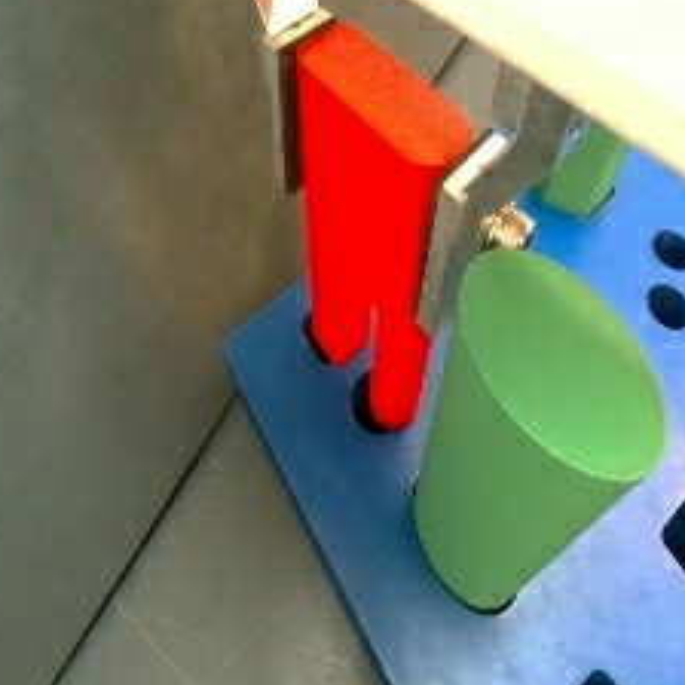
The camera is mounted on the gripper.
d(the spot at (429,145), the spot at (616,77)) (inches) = 2.1
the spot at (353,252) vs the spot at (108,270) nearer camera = spot at (353,252)
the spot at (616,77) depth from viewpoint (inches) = 2.5
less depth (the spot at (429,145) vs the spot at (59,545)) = spot at (429,145)
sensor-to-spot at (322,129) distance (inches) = 5.3
